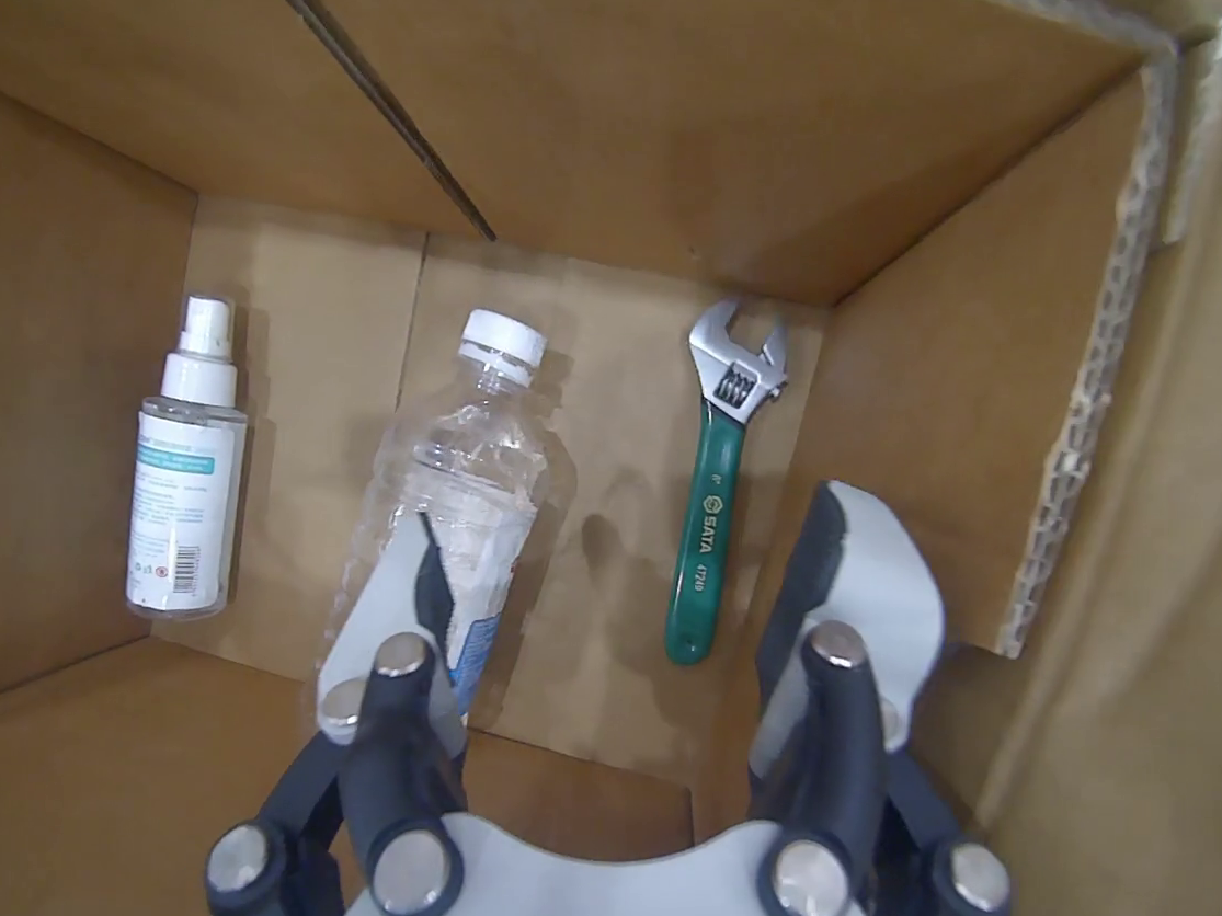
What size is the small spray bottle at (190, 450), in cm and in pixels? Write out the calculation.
True size ≈ 14.0 cm
Opposite edges: (176, 618), (203, 297)
Size in the image = √((203 − 176)² + (618 − 297)²) = 322 px
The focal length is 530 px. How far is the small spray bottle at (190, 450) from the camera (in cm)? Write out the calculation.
Depth = focal length × true size ÷ size in the image = 530 × 14.0 ÷ 322 = 23.0 cm
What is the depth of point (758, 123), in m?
0.11
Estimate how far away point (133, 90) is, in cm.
14.3
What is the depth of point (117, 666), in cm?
23.3
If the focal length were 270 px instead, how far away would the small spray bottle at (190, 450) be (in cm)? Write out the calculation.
Depth = focal length × true size ÷ size in the image = 270 × 14.0 ÷ 322 = 11.7 cm
